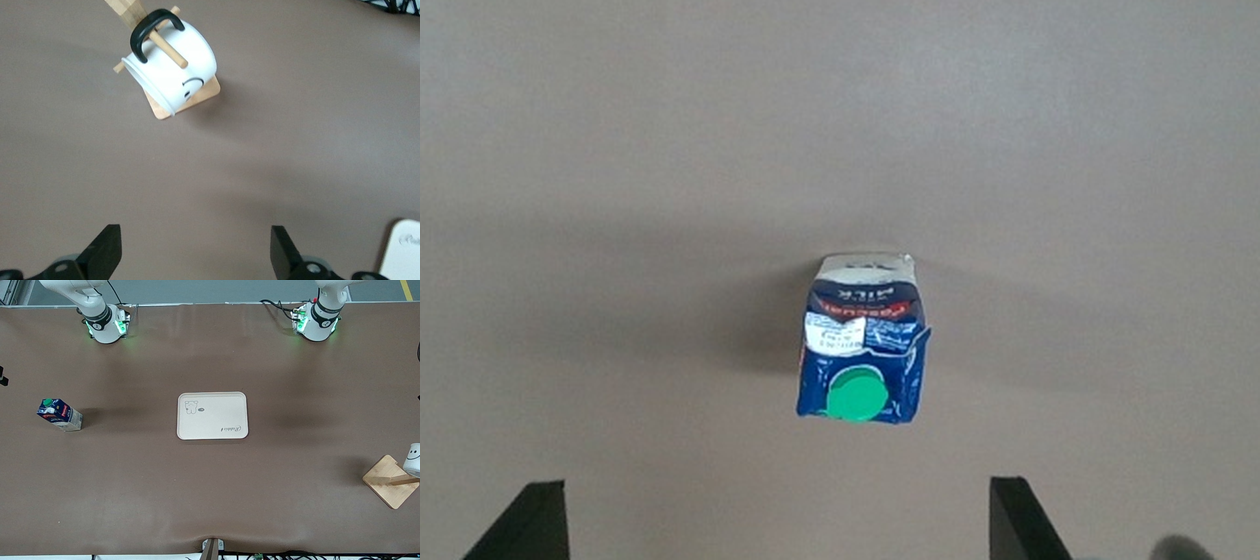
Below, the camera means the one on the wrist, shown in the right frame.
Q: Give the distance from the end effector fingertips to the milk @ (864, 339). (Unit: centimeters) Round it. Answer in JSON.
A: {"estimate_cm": 24}
